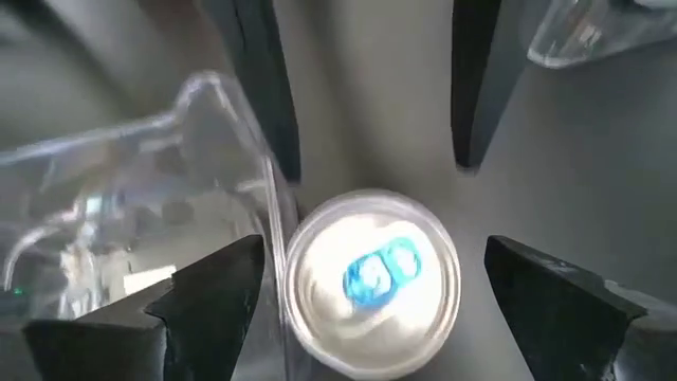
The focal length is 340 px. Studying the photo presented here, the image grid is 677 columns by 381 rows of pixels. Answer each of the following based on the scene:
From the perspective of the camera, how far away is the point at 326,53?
0.300m

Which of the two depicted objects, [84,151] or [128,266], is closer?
[128,266]

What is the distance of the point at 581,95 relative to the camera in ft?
0.847

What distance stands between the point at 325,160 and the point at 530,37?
0.185m

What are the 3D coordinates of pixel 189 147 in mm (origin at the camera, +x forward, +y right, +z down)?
(282, -125, -37)

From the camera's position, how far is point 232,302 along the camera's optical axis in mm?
83

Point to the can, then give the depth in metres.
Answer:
(369, 280), 0.101 metres

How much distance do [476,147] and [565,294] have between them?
48 millimetres

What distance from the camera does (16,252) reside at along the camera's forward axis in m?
0.267

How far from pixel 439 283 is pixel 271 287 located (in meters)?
0.160

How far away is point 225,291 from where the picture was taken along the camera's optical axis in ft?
0.260

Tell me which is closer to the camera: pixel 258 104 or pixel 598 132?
pixel 258 104

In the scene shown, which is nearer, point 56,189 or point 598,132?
point 598,132

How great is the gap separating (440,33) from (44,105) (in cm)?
36.4

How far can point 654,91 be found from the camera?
9.96 inches

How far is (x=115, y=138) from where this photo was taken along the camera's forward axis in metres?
0.294

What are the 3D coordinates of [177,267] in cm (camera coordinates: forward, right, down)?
(24.7, -11.9, 5.4)

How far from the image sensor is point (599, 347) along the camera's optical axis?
6.5 centimetres
